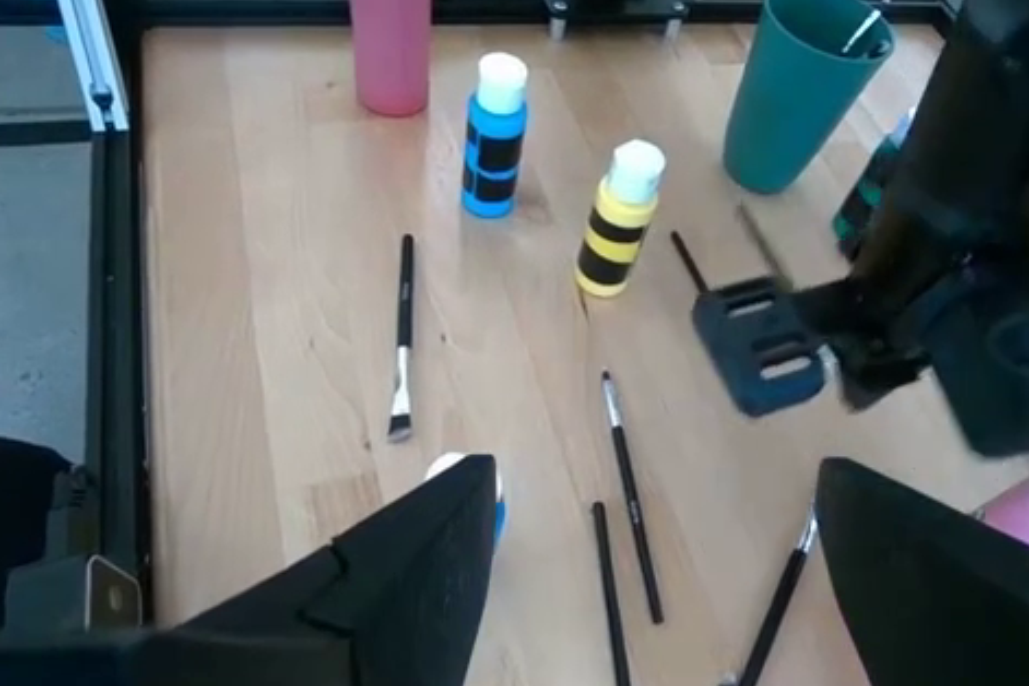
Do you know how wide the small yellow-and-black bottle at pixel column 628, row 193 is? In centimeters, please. 3.1 cm
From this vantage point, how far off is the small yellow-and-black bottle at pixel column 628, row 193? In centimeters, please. 37.2 cm
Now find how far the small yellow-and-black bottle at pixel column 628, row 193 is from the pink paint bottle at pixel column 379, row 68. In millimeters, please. 209 mm
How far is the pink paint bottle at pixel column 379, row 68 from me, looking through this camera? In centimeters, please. 46.1 cm
